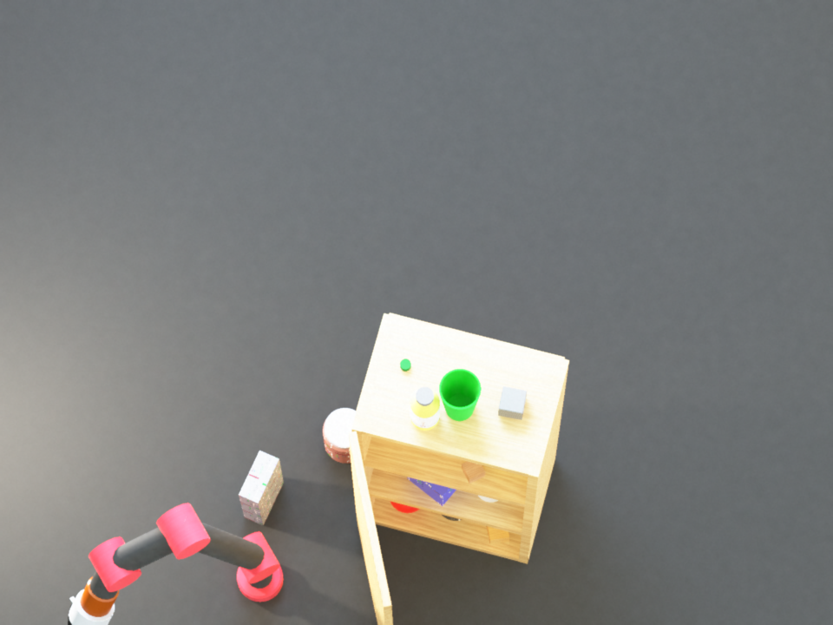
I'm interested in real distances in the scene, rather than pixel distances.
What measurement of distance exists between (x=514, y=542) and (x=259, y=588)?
1.590ft

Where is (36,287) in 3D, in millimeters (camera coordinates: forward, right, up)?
(5739, -734, 48)

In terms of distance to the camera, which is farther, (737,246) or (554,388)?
(737,246)

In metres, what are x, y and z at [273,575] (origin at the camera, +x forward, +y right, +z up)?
(5.523, -0.265, -0.489)

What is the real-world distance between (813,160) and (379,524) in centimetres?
111.7

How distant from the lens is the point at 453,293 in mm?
5730

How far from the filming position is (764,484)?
18.397 ft

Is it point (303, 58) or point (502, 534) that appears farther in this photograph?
point (303, 58)

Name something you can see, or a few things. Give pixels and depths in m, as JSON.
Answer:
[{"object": "cube", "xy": [473, 471], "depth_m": 5.151}, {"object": "cup", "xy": [460, 393], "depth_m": 5.009}]

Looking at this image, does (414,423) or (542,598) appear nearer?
(414,423)

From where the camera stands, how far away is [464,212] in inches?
227.64

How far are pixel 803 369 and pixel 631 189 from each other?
0.486m

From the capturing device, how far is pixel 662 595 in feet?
18.184

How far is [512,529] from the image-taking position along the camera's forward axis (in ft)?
17.577

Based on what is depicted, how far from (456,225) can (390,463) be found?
29.05 inches

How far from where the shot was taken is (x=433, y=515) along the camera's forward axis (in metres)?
5.575

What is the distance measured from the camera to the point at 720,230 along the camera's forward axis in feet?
18.920

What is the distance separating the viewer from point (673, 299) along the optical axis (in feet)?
18.777
